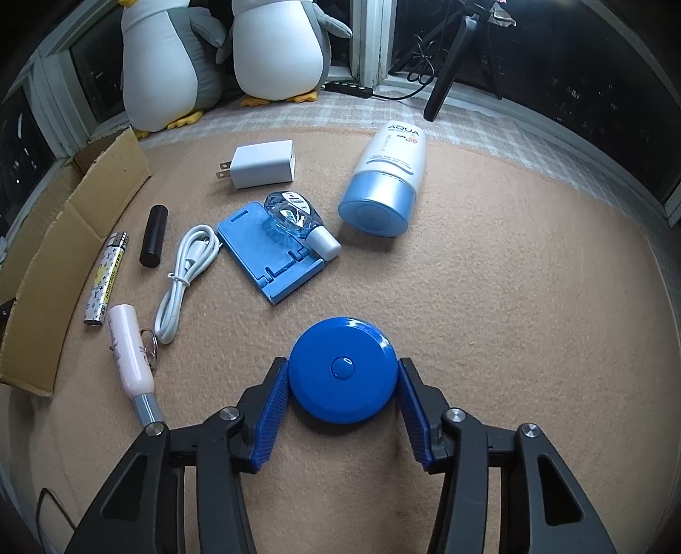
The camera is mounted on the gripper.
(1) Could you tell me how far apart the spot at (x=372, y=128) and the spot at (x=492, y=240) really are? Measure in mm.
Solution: 165 mm
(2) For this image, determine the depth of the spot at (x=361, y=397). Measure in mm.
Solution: 106 mm
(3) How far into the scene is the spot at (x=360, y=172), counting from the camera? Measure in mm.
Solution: 155 mm
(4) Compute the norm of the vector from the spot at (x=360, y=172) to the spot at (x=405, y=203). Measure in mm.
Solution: 38 mm
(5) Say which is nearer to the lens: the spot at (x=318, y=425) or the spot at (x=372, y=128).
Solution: the spot at (x=318, y=425)
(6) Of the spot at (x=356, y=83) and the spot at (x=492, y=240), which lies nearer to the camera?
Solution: the spot at (x=492, y=240)
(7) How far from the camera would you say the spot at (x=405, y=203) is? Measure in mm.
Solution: 144 mm
